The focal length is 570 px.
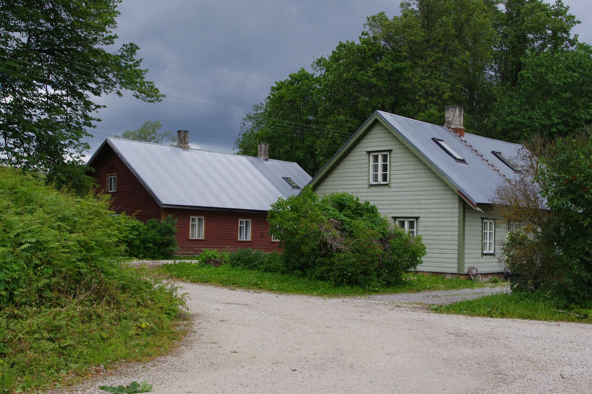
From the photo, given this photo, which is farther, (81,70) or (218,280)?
(81,70)

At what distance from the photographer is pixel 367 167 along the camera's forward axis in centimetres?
2503

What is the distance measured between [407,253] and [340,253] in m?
2.23

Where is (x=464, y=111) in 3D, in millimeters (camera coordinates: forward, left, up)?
(44906, -13358, 6777)

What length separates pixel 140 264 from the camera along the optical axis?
1113cm

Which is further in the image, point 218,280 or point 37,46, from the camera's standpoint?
point 37,46

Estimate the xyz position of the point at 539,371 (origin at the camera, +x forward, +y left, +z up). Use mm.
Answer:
(7180, -3079, -2199)

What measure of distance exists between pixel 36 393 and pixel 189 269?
1342 cm

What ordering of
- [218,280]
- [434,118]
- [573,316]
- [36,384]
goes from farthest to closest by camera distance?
[434,118]
[218,280]
[573,316]
[36,384]

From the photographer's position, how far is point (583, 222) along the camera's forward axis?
476 inches

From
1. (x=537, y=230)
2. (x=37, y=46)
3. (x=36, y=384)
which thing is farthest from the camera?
(x=37, y=46)

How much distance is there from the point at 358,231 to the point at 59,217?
9311 mm

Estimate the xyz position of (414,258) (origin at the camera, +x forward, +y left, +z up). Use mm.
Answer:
(17688, -3687, -1913)

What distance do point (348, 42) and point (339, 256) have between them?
27863 millimetres

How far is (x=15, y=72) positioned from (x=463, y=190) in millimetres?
18550

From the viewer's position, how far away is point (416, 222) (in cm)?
2328

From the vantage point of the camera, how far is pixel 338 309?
41.6 ft

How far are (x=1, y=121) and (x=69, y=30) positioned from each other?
208 inches

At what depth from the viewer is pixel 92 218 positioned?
9.50 m

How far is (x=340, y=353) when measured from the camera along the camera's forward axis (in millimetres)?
7996

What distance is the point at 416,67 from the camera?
4103cm

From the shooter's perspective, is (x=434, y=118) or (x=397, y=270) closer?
(x=397, y=270)

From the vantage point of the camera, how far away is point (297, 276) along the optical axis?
1744 cm
